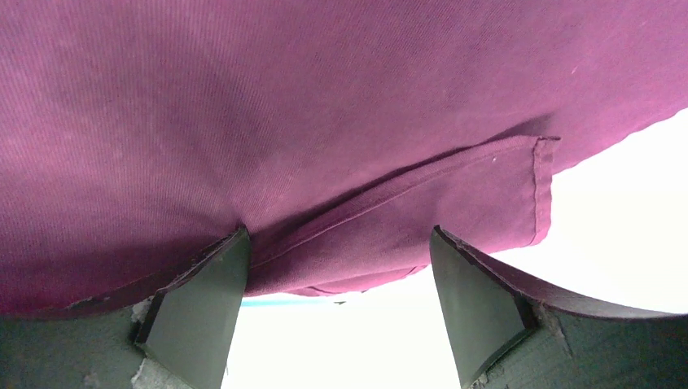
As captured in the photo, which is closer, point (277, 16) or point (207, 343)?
point (277, 16)

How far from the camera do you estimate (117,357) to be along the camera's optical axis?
62mm

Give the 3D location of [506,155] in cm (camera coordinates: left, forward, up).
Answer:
(-7.2, 15.5, 1.7)

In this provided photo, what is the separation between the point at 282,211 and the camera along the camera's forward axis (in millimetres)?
138

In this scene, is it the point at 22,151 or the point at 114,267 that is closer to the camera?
the point at 22,151

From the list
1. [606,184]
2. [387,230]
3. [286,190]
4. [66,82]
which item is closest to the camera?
[66,82]

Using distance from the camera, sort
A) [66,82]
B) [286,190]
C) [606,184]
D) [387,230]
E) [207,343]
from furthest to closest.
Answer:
[606,184] > [387,230] > [286,190] > [207,343] > [66,82]

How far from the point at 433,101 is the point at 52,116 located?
4.07 inches

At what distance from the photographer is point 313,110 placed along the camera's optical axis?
0.335 ft

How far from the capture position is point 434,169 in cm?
14.8

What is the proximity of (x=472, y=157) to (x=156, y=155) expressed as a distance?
4.71 inches

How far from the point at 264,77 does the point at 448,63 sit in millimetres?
55

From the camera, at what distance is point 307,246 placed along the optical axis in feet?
0.486

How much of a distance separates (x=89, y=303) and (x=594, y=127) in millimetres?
214

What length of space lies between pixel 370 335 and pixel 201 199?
245 millimetres

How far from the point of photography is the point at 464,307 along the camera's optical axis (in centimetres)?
10.7

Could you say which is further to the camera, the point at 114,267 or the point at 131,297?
the point at 114,267

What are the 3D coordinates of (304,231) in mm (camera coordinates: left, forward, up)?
(17, 148, -16)

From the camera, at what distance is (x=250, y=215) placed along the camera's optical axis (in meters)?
0.132

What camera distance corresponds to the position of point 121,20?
66 millimetres

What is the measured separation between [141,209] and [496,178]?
0.473 feet

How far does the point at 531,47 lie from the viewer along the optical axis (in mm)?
111

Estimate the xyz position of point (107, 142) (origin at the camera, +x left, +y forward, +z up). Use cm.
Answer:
(5.9, 8.7, 1.3)
